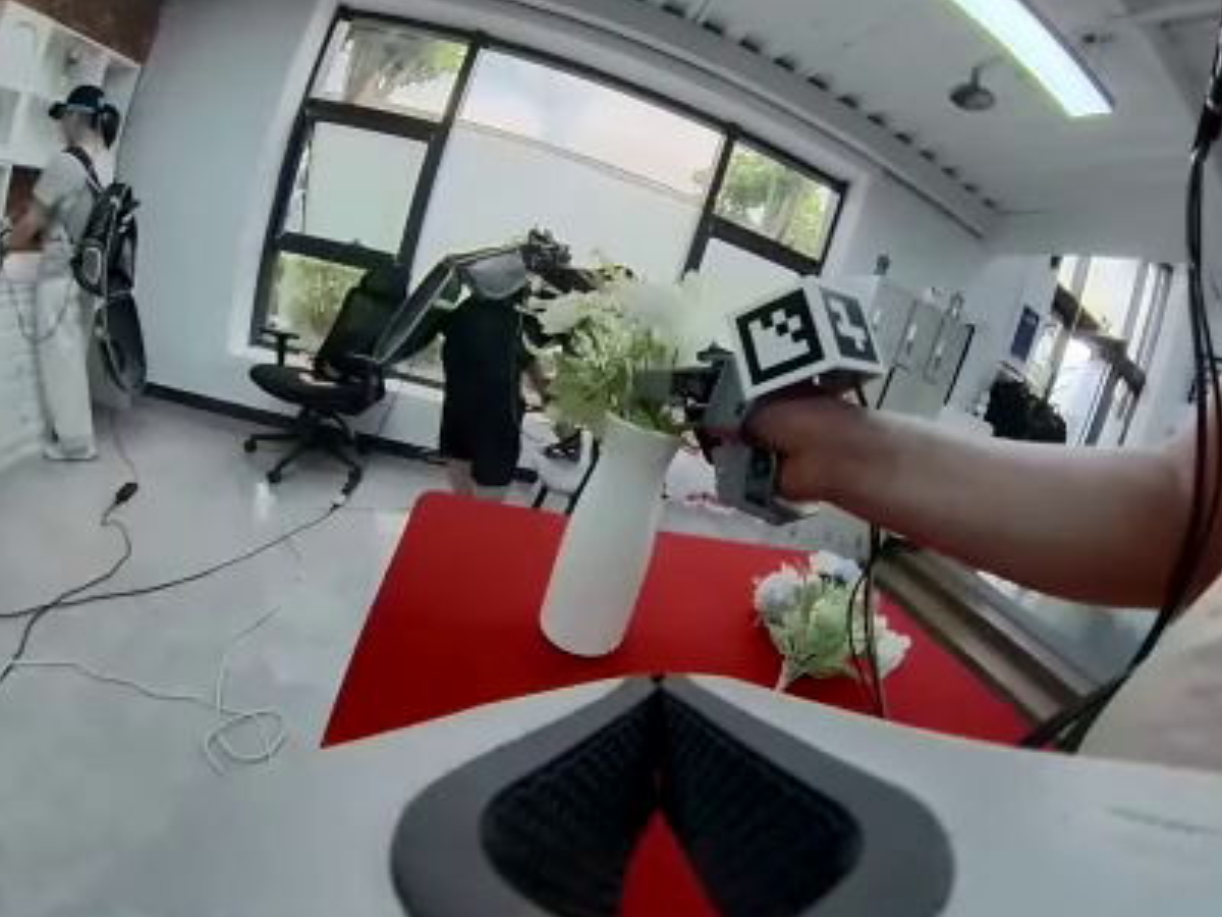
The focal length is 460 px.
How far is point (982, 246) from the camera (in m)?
3.12
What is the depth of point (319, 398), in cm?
191.5
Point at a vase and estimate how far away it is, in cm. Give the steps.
Pixel: (606, 551)
Opposite edges: (568, 526), (652, 554)
Size in the image = sqrt((652 - 568)^2 + (554 - 526)^2) = 89 px
True size ≈ 8.1 cm
Depth = focal length * true size / size in the image = 460 * 8.1 / 89 = 41.9 cm
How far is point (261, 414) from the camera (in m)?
2.28
